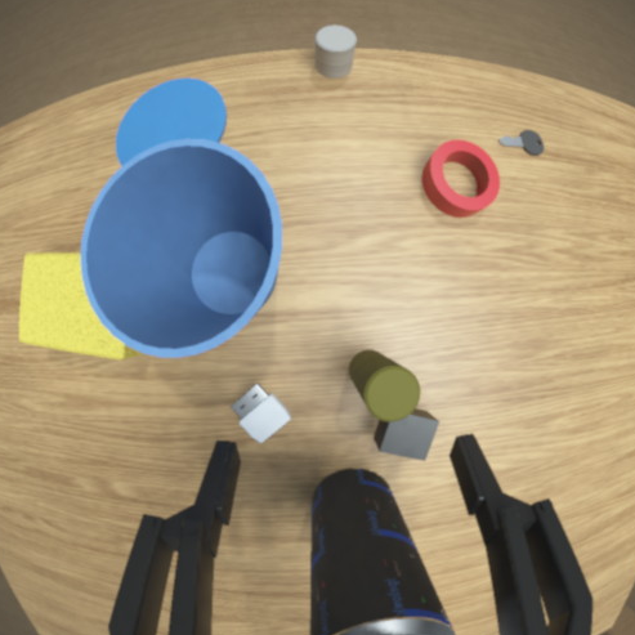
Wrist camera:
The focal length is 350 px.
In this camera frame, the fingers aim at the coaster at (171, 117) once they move up.
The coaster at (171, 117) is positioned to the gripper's left.
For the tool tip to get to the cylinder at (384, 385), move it 0.6 inches to the right, 0.6 inches up and 0.9 inches forward.
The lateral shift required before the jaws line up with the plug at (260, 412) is 1.8 inches to the left.
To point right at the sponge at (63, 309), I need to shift 6.3 inches to the left and 1.3 inches up.
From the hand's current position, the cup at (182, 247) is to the left.
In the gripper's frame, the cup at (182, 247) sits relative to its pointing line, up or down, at 2.1 inches up.
